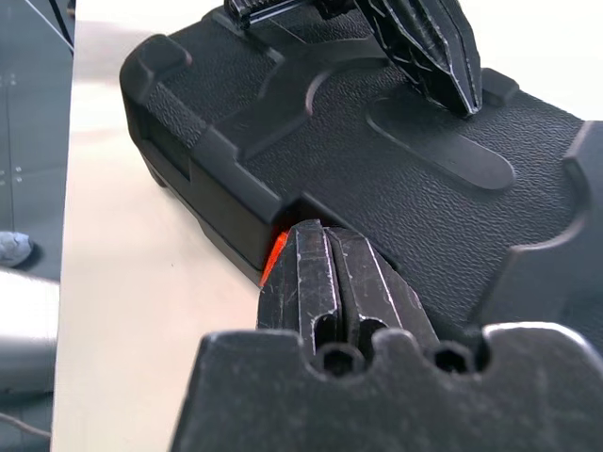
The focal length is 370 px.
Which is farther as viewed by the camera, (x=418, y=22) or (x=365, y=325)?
(x=418, y=22)

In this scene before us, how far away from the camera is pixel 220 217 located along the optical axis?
5.66 inches

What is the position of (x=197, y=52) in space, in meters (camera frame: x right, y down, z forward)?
(-0.043, -0.075, 0.159)

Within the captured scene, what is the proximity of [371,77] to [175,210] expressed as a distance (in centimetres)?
11.3

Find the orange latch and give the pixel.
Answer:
[273, 256]

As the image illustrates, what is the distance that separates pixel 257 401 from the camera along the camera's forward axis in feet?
0.146

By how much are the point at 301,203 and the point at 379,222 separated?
0.085ft

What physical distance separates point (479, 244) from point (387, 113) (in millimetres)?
64

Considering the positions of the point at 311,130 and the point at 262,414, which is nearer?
the point at 262,414

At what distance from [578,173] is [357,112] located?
0.082 metres

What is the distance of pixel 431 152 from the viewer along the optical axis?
13.4 cm

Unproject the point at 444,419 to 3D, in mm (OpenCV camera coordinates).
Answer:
(17, 22, 42)

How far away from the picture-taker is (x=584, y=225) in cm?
11.8

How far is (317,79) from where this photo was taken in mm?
144

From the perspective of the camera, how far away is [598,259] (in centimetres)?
11.3

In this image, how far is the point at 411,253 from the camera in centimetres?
10.7

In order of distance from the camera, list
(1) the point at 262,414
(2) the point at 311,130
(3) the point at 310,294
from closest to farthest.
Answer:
(1) the point at 262,414 → (3) the point at 310,294 → (2) the point at 311,130

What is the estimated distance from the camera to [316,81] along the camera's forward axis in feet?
0.469
